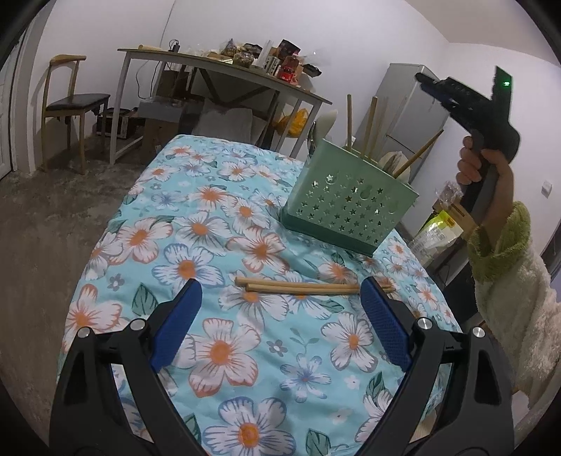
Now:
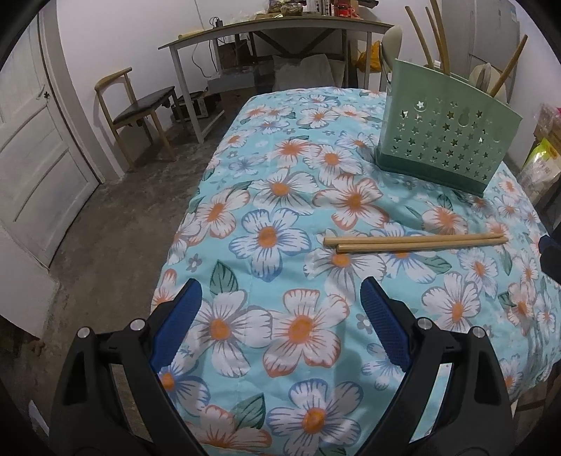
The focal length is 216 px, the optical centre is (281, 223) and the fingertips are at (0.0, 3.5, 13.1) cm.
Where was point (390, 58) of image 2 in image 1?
[318, 136]
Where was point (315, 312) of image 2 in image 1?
[231, 339]
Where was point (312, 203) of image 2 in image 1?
[225, 246]
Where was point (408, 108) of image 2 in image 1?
[320, 179]
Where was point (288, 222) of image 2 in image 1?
[205, 259]
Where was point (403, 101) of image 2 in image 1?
[317, 173]
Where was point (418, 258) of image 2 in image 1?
[315, 300]
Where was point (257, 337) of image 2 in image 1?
[183, 359]
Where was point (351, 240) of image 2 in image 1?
[259, 281]
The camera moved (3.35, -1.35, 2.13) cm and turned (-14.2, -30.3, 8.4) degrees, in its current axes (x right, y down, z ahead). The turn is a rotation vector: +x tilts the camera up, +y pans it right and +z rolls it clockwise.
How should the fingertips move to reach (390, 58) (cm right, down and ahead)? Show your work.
Match in image 1: (318, 136)
Lens distortion: too large to triangulate
Depth ~ 16.0 cm
Right of the camera ~ 11.9 cm
Down from the camera ~ -18.0 cm
Offset = (right, down, depth) - fingertips = (11.9, -18.0, 16.0) - (0.0, 3.5, 13.1) = (11.9, -21.5, 2.9) cm
Between the fingers? no
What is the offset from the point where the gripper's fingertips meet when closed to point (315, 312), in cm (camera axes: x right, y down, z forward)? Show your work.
Match in image 1: (231, 339)
Lens distortion: too large to triangulate
Depth ~ 14.6 cm
Right of the camera ~ 2.5 cm
Down from the camera ~ 6.5 cm
Offset = (right, down, depth) - fingertips = (2.5, 6.5, 14.6) - (0.0, 3.5, 13.1) = (2.5, 3.0, 1.5) cm
Between the fingers? no
